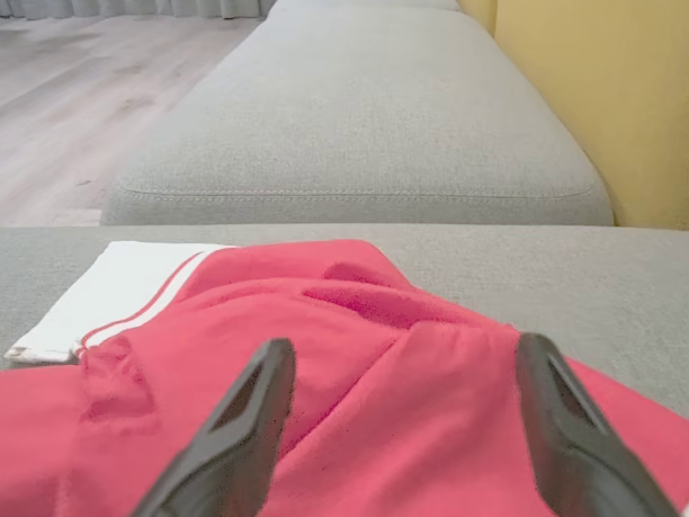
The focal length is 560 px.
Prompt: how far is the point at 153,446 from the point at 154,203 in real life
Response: ~0.432 m.

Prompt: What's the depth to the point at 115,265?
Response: ~0.368 m.

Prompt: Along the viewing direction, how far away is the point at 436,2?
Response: ~1.615 m.

